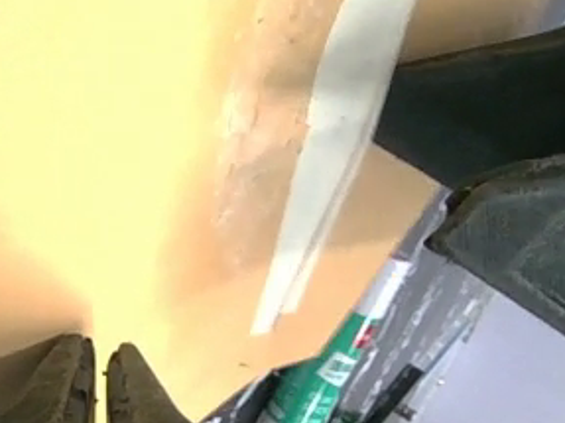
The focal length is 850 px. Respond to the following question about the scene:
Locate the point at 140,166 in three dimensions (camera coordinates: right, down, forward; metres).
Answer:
(-0.022, -0.007, 0.132)

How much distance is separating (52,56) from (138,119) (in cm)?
2.5

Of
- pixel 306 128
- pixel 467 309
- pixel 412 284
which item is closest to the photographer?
pixel 306 128

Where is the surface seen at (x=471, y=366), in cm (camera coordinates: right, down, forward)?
(17.7, 15.2, 87.0)

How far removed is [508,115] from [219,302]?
0.072 meters

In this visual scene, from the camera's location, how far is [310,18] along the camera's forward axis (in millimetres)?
154

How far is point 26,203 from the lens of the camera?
111 mm

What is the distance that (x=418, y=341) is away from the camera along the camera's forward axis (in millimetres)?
591

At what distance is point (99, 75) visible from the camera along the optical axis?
0.111 meters

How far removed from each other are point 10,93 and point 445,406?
0.847m

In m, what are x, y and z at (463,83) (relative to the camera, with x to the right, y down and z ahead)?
(0.036, -0.026, 0.188)

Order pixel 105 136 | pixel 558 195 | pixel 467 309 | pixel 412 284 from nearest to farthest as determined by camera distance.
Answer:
pixel 105 136 → pixel 558 195 → pixel 412 284 → pixel 467 309

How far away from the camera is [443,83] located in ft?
0.615

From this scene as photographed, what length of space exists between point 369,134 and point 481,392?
712 millimetres

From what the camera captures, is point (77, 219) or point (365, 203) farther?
point (365, 203)

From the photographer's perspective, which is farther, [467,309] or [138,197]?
[467,309]

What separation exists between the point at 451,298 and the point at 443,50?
0.423 meters

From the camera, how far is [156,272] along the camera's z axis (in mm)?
155

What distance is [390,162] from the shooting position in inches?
9.12

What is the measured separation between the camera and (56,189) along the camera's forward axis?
0.115 m

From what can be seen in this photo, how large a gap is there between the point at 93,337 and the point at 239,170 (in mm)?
41

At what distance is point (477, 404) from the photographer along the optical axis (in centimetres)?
87.9

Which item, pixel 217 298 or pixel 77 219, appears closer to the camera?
pixel 77 219
